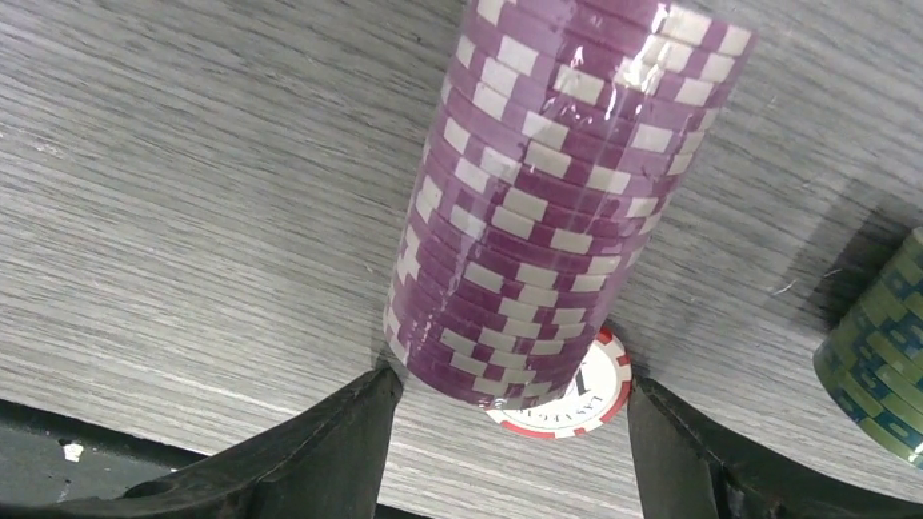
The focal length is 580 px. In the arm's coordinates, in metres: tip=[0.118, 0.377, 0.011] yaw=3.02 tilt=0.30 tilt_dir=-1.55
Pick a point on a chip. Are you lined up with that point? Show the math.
Chip: pixel (563, 419)
Where the gripper would land: (506, 383)
Offset right in the image ≈ 0.015 m
Offset up in the image ≈ -0.008 m
Image right, in the arm's axes = (cos(yaw), sin(yaw)) = (cos(3.02), sin(3.02)) = (-0.993, 0.121)
Image up, in the arm's axes = (-sin(yaw), cos(yaw)) = (-0.121, -0.993)
Move = offset right × image right + offset up × image up = 0.015 × (-0.993, 0.121) + (-0.008) × (-0.121, -0.993) = (-0.014, 0.010) m
Goal = tip + move = (0.118, 0.377) + (-0.014, 0.010) = (0.104, 0.387) m
Distance to move = √((-0.014)² + 0.010²) = 0.017 m
Lined up (within 0.02 m)? 0.017 < 0.02, so yes
